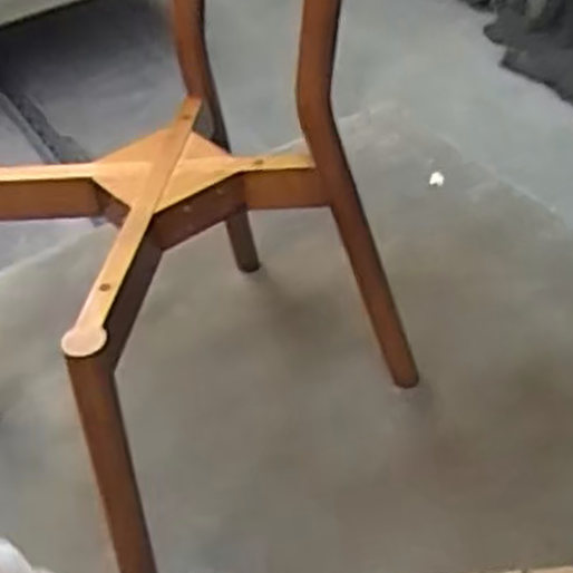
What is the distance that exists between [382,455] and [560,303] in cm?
40.2

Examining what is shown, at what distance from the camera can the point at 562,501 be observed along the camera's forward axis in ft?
3.678

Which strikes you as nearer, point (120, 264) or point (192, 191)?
point (120, 264)

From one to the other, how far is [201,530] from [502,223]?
0.730 meters

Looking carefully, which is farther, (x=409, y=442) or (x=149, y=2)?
(x=149, y=2)

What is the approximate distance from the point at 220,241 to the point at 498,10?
1.593 meters

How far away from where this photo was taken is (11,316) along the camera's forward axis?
149.9 centimetres

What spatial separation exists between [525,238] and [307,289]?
1.246ft

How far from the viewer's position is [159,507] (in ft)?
3.802

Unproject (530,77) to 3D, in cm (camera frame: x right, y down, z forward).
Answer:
(67.0, -57.6, 239.8)

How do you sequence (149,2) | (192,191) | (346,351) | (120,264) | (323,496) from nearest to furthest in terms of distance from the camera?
1. (120,264)
2. (192,191)
3. (323,496)
4. (346,351)
5. (149,2)

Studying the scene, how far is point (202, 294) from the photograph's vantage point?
5.020 ft

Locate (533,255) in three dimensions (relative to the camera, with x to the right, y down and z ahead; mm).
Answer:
(406, -51, 1439)

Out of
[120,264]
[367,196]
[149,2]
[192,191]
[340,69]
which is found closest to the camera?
[120,264]

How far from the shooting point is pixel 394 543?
3.574 ft

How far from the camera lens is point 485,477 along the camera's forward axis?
44.97 inches

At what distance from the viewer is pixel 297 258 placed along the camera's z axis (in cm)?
154.0

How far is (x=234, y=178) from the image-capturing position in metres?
0.996

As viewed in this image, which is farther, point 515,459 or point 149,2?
point 149,2

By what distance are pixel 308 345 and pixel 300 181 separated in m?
0.338

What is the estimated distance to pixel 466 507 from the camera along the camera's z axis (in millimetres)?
1119

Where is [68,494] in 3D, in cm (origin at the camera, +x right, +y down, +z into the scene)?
(-30.1, 28.7, 125.7)

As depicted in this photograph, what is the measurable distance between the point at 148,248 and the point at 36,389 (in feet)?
1.813
